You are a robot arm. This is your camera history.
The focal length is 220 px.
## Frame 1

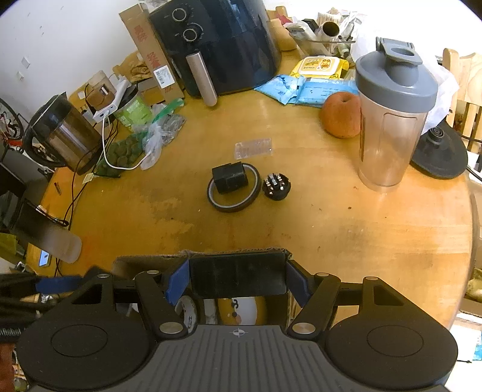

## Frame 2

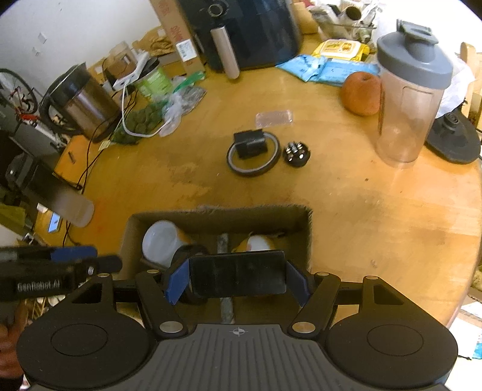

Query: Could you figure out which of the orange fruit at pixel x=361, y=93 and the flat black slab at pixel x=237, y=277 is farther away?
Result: The orange fruit
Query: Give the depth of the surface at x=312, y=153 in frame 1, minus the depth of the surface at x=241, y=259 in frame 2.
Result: 21.3 cm
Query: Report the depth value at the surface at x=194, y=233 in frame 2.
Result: 31.6 cm
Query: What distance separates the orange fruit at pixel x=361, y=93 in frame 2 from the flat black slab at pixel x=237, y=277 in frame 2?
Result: 33.3 cm
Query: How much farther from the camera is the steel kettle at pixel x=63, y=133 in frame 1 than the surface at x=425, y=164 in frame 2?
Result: 25.3 cm
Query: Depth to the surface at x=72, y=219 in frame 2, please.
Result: 41.3 cm
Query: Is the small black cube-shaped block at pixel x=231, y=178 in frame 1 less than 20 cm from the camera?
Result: No
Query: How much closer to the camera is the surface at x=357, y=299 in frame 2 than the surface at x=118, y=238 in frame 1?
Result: 32.2 cm
